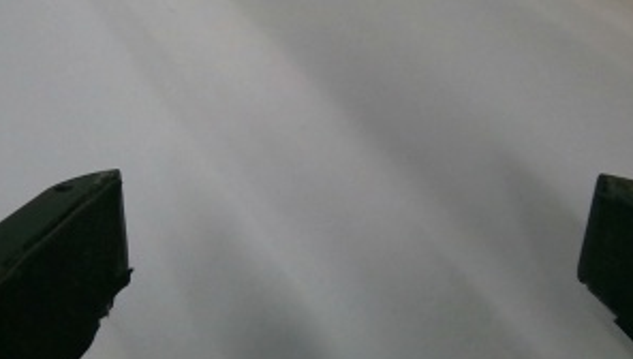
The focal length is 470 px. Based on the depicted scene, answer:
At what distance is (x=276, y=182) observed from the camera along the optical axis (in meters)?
0.142

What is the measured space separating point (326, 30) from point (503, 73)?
65mm

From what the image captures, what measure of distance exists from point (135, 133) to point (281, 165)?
0.051 meters

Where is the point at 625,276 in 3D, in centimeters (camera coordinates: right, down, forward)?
(5.2, 1.6, 8.0)

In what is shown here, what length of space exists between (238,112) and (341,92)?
0.035 meters

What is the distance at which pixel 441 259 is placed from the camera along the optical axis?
130mm

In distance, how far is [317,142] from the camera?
0.149m

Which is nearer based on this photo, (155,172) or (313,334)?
(313,334)

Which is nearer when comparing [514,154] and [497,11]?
[514,154]

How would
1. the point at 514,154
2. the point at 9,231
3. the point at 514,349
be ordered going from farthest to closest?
the point at 514,154
the point at 514,349
the point at 9,231

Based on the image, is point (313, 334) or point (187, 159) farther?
point (187, 159)

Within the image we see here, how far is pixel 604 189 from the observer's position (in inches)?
3.24

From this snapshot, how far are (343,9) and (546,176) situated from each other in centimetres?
9.4

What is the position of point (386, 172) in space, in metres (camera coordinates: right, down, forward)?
(0.021, -0.002, 0.143)

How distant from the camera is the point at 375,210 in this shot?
0.450 ft

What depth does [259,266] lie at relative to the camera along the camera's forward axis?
0.130m

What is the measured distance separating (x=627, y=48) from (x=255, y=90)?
0.432ft

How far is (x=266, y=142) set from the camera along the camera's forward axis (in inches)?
5.87

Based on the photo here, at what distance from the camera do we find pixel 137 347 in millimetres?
121

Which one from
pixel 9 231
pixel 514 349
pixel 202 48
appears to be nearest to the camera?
pixel 9 231

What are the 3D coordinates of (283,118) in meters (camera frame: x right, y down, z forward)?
(-0.011, -0.020, 0.153)

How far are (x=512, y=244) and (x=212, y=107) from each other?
102 millimetres

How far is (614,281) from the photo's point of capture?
0.082 metres
